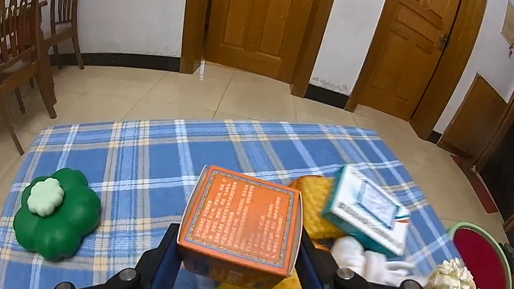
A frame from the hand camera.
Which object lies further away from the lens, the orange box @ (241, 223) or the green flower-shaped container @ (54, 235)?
green flower-shaped container
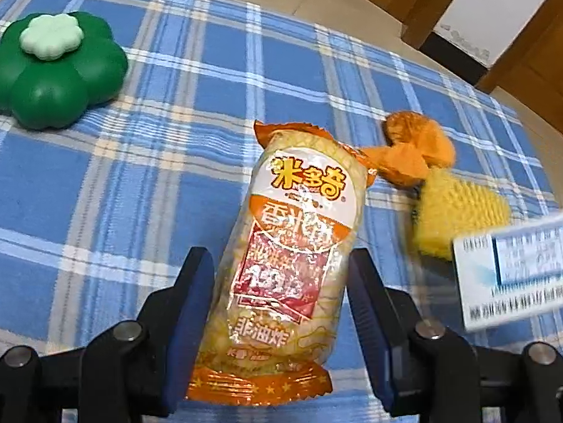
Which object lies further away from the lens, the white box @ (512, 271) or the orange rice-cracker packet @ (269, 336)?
white box
